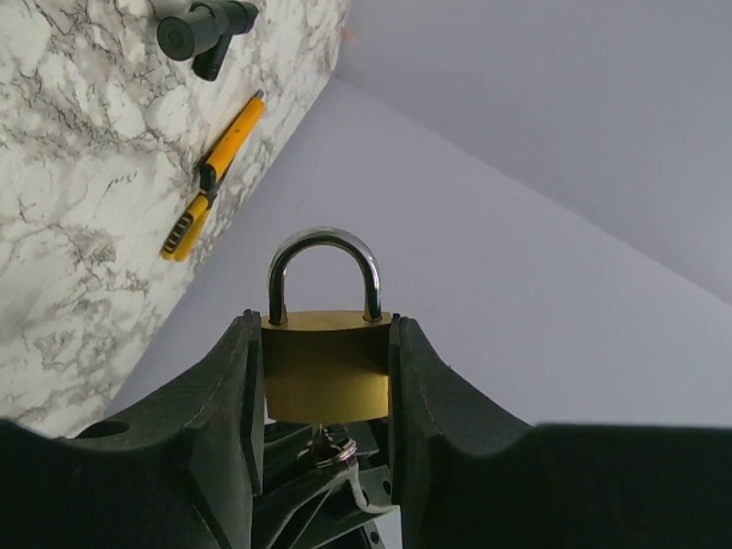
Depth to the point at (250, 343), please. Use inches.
About 4.7 in.

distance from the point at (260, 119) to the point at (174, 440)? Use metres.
About 0.660 m.

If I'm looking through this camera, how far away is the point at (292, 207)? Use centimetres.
About 87.5 cm.

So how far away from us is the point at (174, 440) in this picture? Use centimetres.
About 6.5 cm.

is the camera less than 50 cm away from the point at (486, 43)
Nope.

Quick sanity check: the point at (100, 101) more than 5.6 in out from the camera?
Yep.

